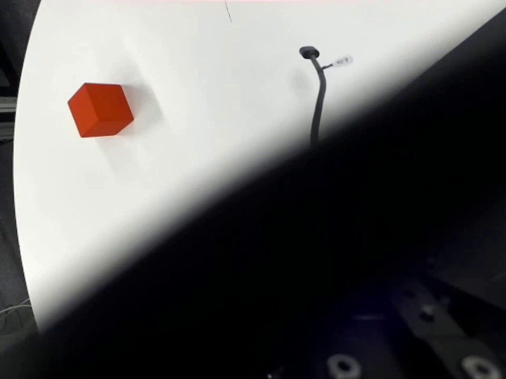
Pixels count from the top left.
Edge to edge, how wide is the red block? I need it in cm. Answer in JSON.
=> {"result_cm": 7.4}
Is the tabletop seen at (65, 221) or the red block the nearer one? Answer in JSON.
=> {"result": "red block"}
